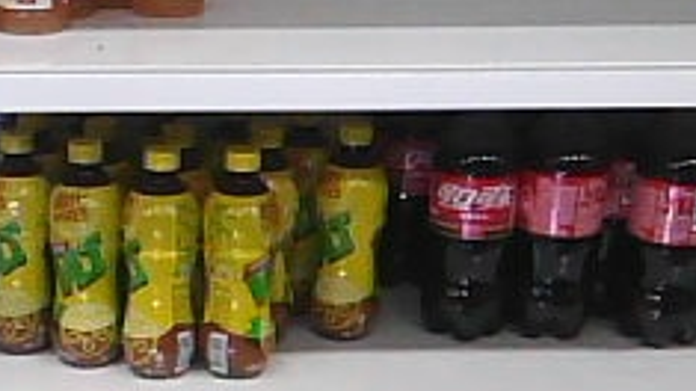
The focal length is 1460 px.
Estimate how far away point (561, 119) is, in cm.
133.0
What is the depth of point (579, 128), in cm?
132.5
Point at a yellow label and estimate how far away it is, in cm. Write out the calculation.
Location: (350, 196)
Edge pixels: (349, 304), (353, 171)
Size in pixels = sqrt((353 - 349)^2 + (304 - 171)^2) = 133 px
Physical size ≈ 12.9 cm
Distance from the camera = focal length * physical size / size in pixels = 1460 * 12.9 / 133 = 141.6 cm
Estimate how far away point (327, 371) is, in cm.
132.8
